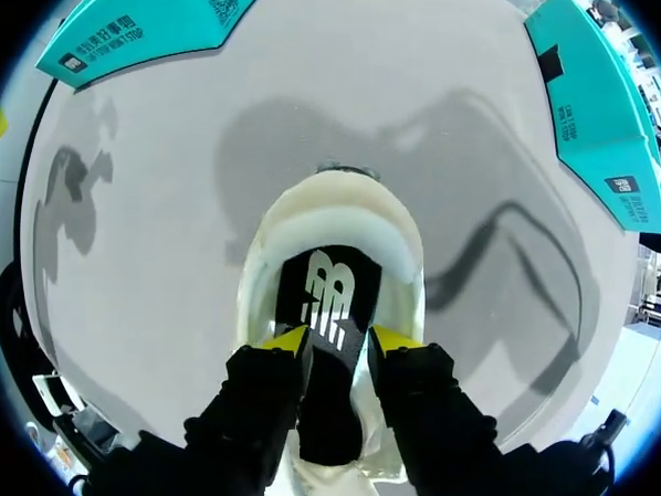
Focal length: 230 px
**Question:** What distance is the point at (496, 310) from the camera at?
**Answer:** 17.9 centimetres

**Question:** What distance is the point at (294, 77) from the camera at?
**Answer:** 15.8 centimetres

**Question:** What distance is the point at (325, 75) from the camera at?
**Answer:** 15.9 centimetres

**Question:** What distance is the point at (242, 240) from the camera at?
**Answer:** 16.9 centimetres

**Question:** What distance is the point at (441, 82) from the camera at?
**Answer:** 16.0 centimetres

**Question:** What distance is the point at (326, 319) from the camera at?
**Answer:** 12.0 centimetres

